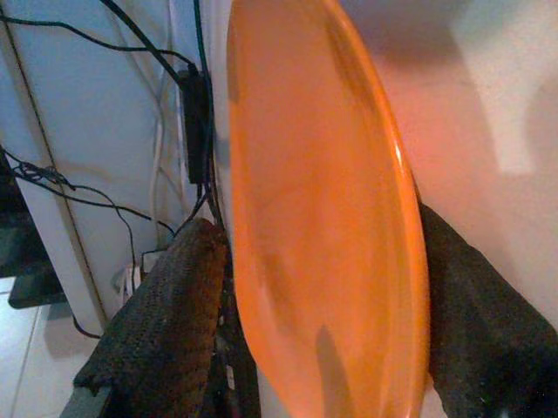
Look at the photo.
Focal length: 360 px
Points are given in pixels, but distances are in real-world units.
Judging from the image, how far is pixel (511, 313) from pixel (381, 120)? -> 4.6 cm
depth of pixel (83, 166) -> 46.0 cm
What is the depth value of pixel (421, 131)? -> 9.4 cm
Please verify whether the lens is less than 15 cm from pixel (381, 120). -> yes
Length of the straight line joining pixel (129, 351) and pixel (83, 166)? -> 47.0 cm
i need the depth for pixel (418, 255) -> 7.3 cm
